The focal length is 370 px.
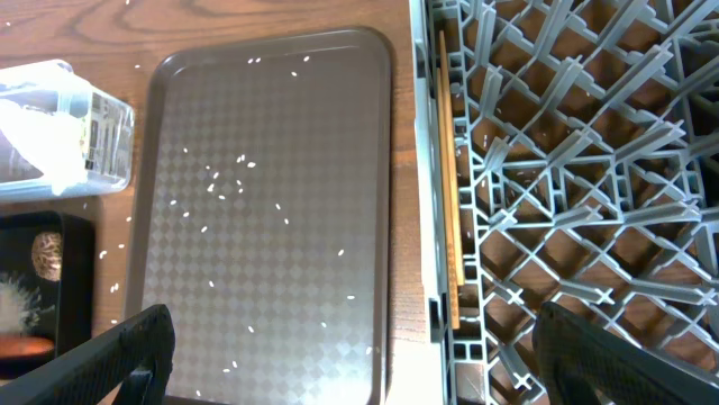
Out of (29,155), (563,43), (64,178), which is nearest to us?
(563,43)

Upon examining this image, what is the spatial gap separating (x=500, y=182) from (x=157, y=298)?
1.260 ft

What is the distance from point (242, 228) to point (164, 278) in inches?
4.35

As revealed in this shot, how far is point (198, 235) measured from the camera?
408 millimetres

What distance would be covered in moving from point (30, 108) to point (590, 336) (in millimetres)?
590

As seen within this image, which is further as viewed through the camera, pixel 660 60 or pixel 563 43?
pixel 563 43

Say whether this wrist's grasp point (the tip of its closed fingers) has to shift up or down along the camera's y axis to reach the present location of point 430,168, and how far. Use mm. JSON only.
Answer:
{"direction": "up", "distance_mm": 59}

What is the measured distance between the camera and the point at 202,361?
384mm

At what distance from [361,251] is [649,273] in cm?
24.1

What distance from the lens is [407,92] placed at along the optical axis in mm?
375

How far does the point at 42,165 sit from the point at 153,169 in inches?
5.59

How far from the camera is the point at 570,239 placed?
0.311 metres

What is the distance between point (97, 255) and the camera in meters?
0.442

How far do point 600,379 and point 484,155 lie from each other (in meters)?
0.296

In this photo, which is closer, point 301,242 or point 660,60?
point 660,60

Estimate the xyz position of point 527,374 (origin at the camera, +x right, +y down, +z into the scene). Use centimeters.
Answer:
(14.2, 14.3, 29.9)

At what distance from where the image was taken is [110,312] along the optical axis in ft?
1.396

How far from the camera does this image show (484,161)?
321 millimetres

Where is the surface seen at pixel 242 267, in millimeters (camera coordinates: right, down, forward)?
(-122, 71, 389)

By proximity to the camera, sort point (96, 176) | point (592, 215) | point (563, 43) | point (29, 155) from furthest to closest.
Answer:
point (29, 155) → point (96, 176) → point (563, 43) → point (592, 215)

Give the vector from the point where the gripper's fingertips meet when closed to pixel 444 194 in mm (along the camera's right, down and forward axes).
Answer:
(78, -41, 228)

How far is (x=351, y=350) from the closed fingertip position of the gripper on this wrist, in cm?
27.5

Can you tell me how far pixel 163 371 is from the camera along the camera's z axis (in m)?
0.093

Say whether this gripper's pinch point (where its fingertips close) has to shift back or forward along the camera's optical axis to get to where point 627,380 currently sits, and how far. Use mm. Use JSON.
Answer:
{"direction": "back", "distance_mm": 33}

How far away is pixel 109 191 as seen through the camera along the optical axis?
441mm

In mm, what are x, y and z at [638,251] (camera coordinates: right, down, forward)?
(234, 42, 299)

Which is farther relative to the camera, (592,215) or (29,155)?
(29,155)
